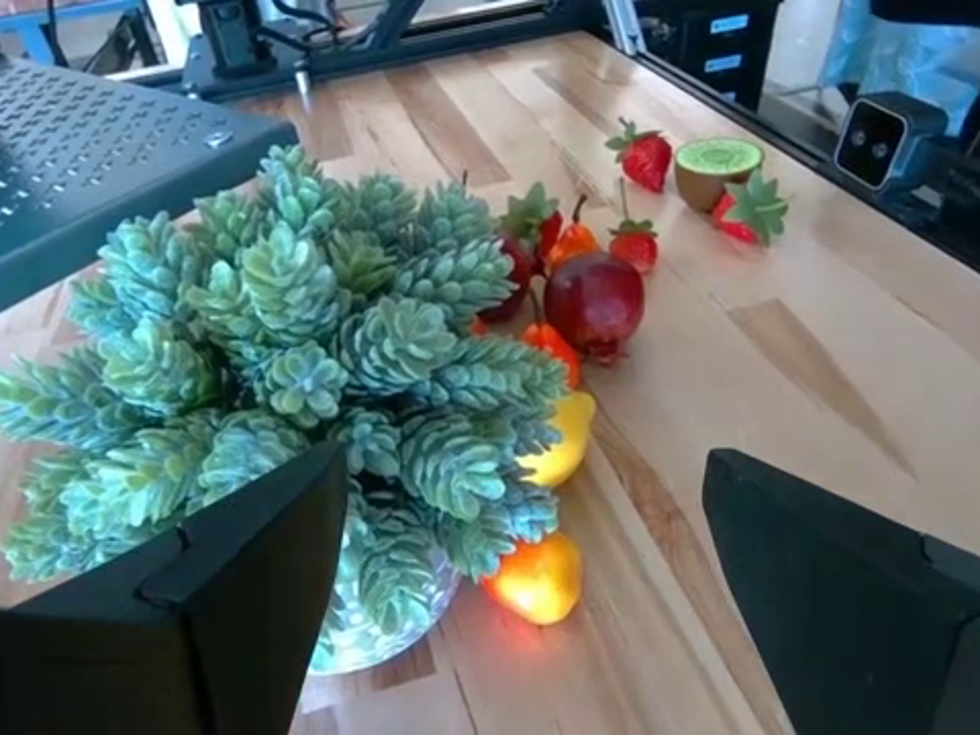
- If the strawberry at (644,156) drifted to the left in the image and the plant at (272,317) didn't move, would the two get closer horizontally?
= yes
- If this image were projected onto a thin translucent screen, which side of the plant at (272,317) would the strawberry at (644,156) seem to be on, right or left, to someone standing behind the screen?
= left
